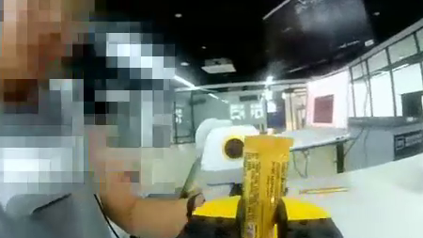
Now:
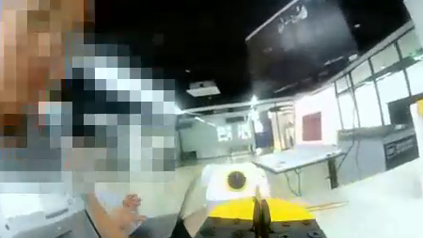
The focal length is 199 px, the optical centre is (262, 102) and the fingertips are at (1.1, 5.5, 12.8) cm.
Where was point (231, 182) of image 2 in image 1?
[228, 150]
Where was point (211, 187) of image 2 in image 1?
[206, 155]
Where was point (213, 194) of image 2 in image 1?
[209, 163]
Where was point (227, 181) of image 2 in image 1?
[223, 148]
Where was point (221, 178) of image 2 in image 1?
[218, 145]
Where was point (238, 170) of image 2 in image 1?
[236, 137]
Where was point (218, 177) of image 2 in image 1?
[215, 144]
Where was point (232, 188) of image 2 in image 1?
[229, 157]
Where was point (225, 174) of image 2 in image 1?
[222, 141]
